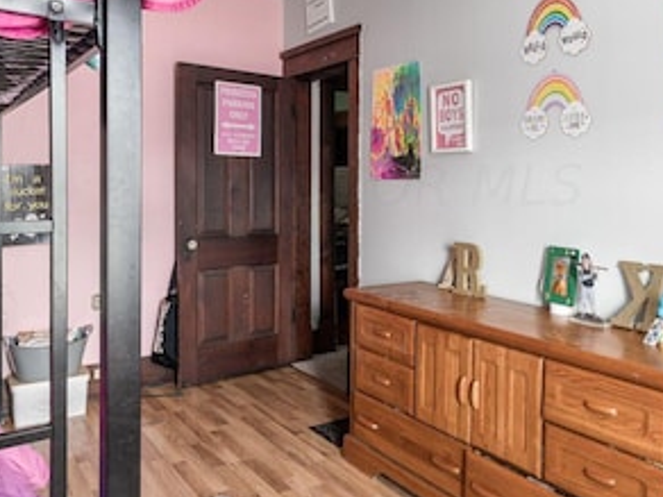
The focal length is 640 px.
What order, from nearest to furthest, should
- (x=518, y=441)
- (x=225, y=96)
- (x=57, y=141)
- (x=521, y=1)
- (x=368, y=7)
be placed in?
(x=57, y=141) < (x=518, y=441) < (x=521, y=1) < (x=368, y=7) < (x=225, y=96)

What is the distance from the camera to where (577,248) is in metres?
2.36

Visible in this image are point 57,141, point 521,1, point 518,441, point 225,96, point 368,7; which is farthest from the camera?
point 225,96

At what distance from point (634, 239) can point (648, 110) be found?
18.2 inches

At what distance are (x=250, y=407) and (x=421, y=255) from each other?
1.36 metres

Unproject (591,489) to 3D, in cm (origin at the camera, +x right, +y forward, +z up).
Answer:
(78, 188, -71)

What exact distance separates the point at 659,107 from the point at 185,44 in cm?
320

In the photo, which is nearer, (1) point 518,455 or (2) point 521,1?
(1) point 518,455

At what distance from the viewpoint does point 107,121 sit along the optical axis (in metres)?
1.19

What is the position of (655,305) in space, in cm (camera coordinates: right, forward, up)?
(110, 204, -19)

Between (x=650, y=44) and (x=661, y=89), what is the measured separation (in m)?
0.17

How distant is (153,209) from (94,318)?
780mm

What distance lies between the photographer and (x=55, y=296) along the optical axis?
4.08ft

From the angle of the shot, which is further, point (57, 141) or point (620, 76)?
point (620, 76)

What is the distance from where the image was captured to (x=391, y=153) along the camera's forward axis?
3.41 metres

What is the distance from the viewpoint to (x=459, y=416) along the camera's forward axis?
7.78ft

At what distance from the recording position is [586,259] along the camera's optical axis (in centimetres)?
230

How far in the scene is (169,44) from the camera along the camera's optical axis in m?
4.26

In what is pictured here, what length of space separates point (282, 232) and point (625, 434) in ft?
10.0

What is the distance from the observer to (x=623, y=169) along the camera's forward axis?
7.09 ft

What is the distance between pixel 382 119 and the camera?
347 centimetres

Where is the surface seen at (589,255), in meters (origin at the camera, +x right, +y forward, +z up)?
(0.98, 2.32, -0.03)

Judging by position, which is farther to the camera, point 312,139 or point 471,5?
point 312,139
